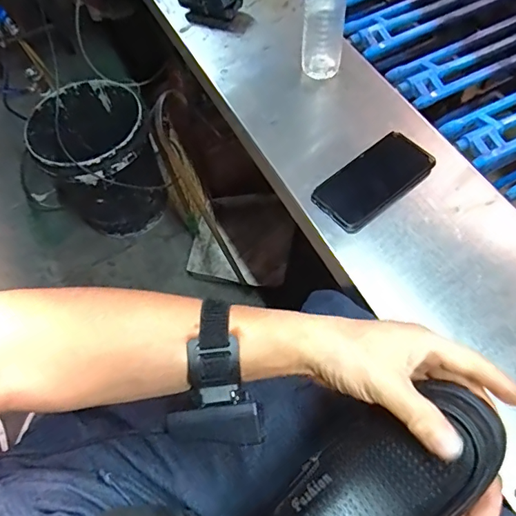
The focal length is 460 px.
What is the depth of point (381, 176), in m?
0.606
